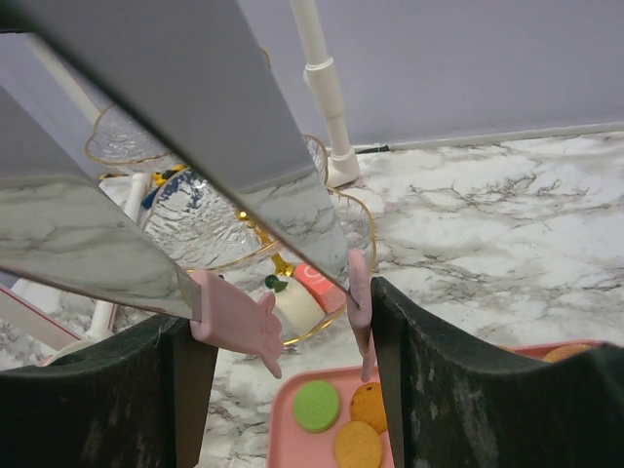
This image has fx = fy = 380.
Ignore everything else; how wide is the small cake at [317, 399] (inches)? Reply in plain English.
The true width of the small cake at [317, 399] is 1.7 in.
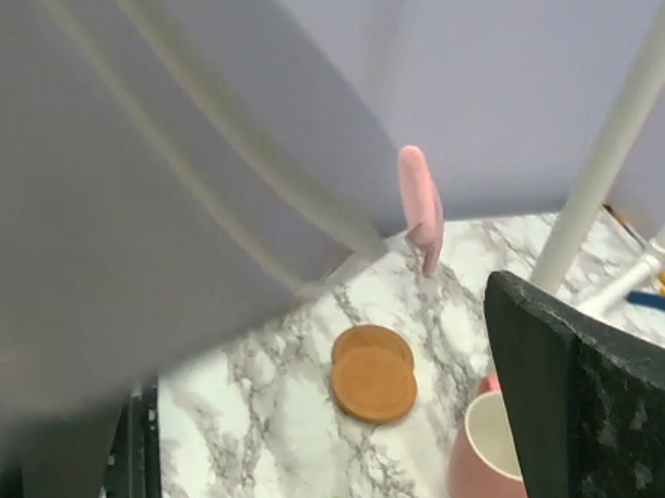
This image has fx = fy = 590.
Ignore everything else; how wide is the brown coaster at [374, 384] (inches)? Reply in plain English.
The true width of the brown coaster at [374, 384] is 3.4 in.
